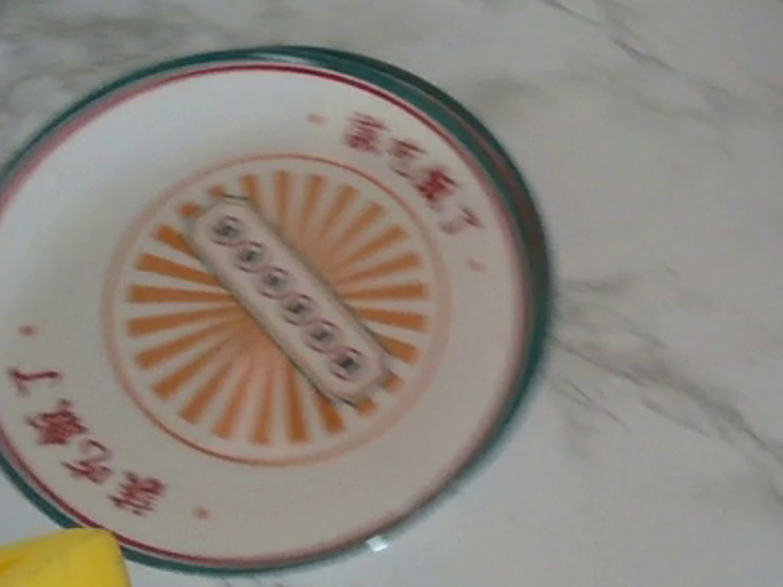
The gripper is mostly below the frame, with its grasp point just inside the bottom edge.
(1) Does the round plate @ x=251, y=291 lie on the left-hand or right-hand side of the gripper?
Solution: left
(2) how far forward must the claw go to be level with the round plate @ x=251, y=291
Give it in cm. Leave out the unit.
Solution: 18.5
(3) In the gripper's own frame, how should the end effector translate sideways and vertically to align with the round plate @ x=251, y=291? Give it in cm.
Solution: left by 9.7, down by 4.9
